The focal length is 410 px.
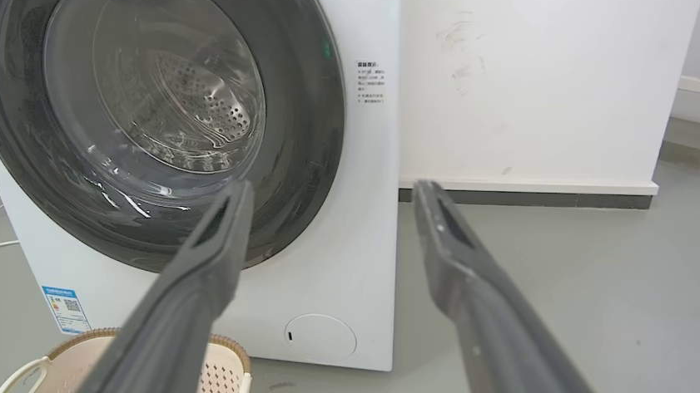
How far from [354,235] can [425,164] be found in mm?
637

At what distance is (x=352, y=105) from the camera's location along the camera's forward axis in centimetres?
46.6

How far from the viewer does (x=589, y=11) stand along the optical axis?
914mm

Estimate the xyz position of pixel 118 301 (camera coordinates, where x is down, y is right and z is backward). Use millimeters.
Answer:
(177, -390, -678)

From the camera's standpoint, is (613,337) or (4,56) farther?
(613,337)

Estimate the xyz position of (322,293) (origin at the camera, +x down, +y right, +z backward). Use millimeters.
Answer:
(143, -42, -615)

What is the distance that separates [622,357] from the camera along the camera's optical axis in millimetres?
736

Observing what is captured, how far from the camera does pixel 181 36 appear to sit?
0.48 meters

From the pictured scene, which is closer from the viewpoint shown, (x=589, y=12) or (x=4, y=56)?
(x=4, y=56)

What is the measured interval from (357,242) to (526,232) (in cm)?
66.3

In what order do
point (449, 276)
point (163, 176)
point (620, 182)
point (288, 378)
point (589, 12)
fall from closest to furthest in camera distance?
point (449, 276) → point (163, 176) → point (288, 378) → point (589, 12) → point (620, 182)

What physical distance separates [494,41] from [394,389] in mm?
783

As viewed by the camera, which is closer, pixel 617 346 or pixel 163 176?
pixel 163 176

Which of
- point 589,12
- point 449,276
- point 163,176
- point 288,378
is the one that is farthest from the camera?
point 589,12

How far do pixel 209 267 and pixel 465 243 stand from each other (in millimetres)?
54

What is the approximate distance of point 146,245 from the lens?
0.56 m

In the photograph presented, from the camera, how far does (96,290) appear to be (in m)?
0.67

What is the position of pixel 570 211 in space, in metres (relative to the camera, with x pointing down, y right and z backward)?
(0.039, 0.591, -1.140)

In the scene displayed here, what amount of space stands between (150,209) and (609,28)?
1.02m

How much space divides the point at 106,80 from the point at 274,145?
271 millimetres

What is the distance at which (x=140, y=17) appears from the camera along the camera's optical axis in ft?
1.56

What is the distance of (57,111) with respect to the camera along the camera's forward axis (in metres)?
0.53

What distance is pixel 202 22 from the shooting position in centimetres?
46.5
